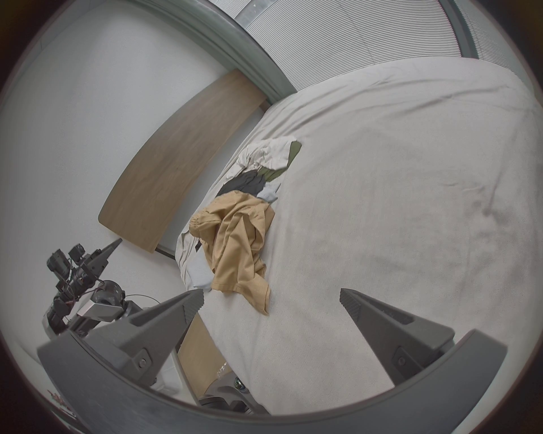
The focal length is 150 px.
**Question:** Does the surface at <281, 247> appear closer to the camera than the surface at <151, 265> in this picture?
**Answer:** Yes.

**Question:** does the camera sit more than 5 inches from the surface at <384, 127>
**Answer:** Yes.

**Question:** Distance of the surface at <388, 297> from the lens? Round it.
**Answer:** The surface at <388, 297> sits about 6 inches away.

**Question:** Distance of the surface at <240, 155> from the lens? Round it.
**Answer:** The surface at <240, 155> sits about 23 inches away.

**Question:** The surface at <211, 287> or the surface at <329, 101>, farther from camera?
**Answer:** My answer is the surface at <329, 101>.

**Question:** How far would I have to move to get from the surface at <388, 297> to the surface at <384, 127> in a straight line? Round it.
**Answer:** Straight line: 14 inches.

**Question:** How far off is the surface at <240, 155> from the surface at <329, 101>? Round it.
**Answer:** Approximately 18 inches.

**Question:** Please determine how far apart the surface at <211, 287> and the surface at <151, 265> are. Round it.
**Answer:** They're about 33 inches apart.

